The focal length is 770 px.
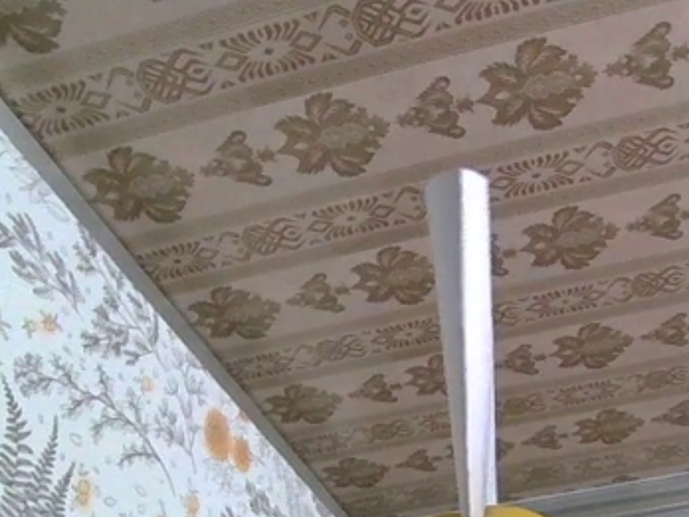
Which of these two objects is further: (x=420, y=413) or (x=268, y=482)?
(x=420, y=413)

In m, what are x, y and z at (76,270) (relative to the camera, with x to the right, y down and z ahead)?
(-0.160, 0.007, 0.495)

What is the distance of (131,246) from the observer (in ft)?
1.928

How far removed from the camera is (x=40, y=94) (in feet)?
1.624

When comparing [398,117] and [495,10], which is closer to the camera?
[495,10]

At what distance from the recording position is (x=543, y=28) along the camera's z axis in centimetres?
44.5

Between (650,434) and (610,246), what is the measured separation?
11.68 inches

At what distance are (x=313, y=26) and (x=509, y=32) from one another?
0.115 metres

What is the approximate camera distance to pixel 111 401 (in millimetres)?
499

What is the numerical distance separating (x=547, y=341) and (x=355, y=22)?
0.342 metres

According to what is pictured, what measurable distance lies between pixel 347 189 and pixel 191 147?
0.347 feet

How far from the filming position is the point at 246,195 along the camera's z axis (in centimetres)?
55.0

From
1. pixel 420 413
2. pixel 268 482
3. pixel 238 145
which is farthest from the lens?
pixel 420 413

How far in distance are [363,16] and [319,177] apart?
12.4 cm

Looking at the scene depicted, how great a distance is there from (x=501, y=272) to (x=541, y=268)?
31 mm

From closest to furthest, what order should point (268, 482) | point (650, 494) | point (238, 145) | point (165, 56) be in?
point (165, 56)
point (238, 145)
point (268, 482)
point (650, 494)

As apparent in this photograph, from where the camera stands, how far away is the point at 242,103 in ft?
1.623

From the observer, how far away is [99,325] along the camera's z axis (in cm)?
50.6

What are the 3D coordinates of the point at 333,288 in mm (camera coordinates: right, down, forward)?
(-7, 23, 617)

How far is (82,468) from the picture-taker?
0.460 metres

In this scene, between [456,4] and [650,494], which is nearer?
[456,4]

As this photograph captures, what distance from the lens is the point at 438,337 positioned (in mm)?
660

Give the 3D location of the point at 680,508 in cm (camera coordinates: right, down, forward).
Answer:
(37.7, 28.2, 82.2)
